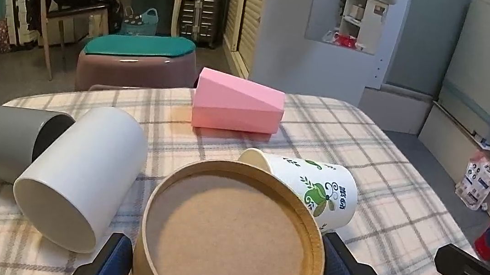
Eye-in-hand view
Pushing the brown paper cup located at column 226, row 260 to the pink faceted cup located at column 238, row 110 moves it, in depth from the camera, farther
To reach the brown paper cup located at column 226, row 260, the grey cup located at column 11, row 141 would have to move horizontally in the image, toward the right.
Moving the pink faceted cup located at column 238, row 110 over to the plain white cup located at column 84, row 179 requires a horizontal shift in the frame to the left.
the brown paper cup located at column 226, row 260 is the destination; in depth from the camera, the plain white cup located at column 84, row 179 goes closer
Camera depth of the grey cup located at column 11, row 141 relative to the pink faceted cup located at column 238, row 110: closer.
For the plain white cup located at column 84, row 179 versus the pink faceted cup located at column 238, row 110 in the camera frame, the vertical direction is down.
